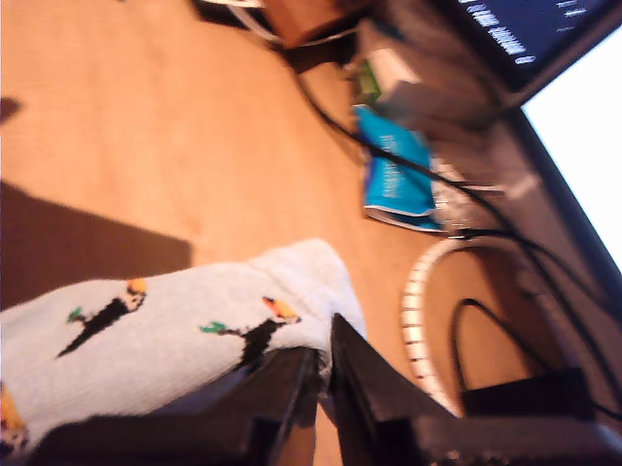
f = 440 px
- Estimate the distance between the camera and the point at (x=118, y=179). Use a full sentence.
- The z-distance from the camera to the point at (x=118, y=179) is 0.272 m.
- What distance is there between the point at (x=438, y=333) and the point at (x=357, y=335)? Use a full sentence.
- Taking depth into account, the point at (x=438, y=333) and the point at (x=357, y=335) are 0.243 m apart.
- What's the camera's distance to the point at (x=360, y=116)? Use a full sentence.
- The camera's distance to the point at (x=360, y=116) comes out to 0.405 m.
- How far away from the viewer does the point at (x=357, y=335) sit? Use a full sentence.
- Measured from the camera, the point at (x=357, y=335) is 0.113 m away.
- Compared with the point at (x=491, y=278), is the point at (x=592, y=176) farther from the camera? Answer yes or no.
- No.
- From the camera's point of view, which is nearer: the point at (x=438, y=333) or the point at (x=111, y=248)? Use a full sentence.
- Measured from the camera, the closer of the point at (x=438, y=333) and the point at (x=111, y=248) is the point at (x=111, y=248).
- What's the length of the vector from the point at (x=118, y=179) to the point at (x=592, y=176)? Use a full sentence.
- The Euclidean distance from the point at (x=118, y=179) to the point at (x=592, y=176) measures 0.301 m.
